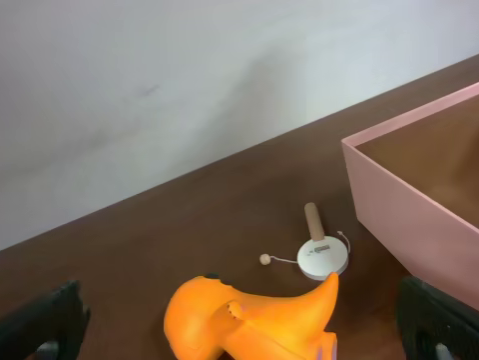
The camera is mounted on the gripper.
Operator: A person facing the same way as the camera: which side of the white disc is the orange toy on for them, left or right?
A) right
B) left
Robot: B
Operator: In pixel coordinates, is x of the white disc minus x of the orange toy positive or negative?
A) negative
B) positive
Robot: B
